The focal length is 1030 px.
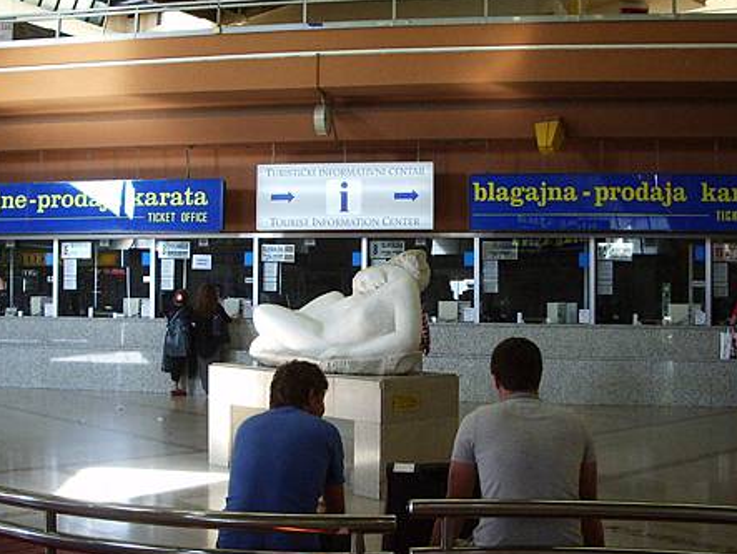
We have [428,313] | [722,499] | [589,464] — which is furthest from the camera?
[428,313]

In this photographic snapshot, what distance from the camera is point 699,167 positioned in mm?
13684

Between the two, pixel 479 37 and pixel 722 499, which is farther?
pixel 479 37

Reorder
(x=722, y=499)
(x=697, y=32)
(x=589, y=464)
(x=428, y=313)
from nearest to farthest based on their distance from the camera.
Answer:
(x=589, y=464)
(x=722, y=499)
(x=697, y=32)
(x=428, y=313)

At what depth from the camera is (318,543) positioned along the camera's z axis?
13.1 ft

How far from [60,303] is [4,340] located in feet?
3.31

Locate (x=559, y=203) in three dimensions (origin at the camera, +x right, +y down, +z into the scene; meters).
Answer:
(2.53, -0.97, 13.68)

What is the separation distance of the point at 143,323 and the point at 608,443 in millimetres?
7351

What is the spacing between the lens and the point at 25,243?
15710 mm

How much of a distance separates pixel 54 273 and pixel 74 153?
184 centimetres

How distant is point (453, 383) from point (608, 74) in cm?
562

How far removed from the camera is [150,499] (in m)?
7.21

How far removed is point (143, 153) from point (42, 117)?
1.56 meters

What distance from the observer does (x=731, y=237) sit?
13608 mm

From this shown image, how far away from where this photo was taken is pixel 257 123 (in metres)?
14.2

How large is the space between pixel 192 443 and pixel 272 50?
17.9ft

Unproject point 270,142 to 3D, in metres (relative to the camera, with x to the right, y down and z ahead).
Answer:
(-1.38, -1.90, 14.44)

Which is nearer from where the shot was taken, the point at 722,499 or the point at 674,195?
the point at 722,499

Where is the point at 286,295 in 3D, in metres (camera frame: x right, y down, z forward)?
(-1.16, 0.26, 14.69)

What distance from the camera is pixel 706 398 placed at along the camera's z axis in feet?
43.9

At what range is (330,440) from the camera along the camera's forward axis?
4.01 metres

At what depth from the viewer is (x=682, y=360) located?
13.4 meters
